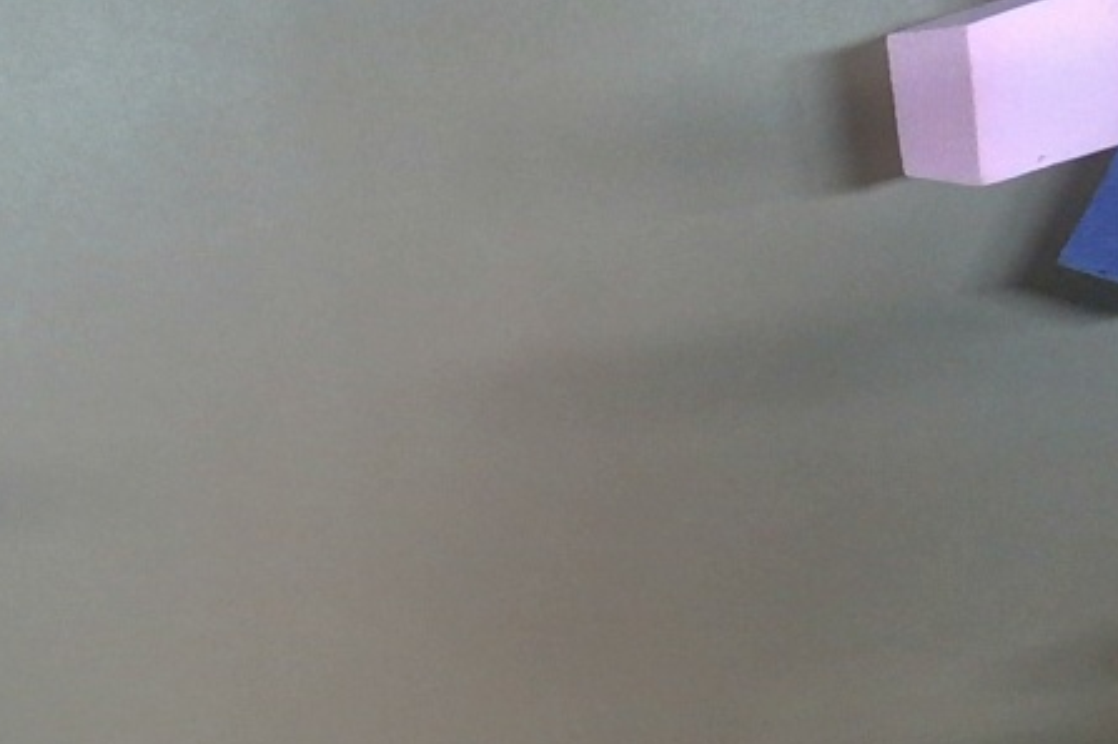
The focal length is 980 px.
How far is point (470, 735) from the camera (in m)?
0.534
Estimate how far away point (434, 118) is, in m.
0.414
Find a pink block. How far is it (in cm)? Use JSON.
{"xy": [1026, 83], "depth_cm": 36.2}
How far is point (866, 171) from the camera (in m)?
0.428
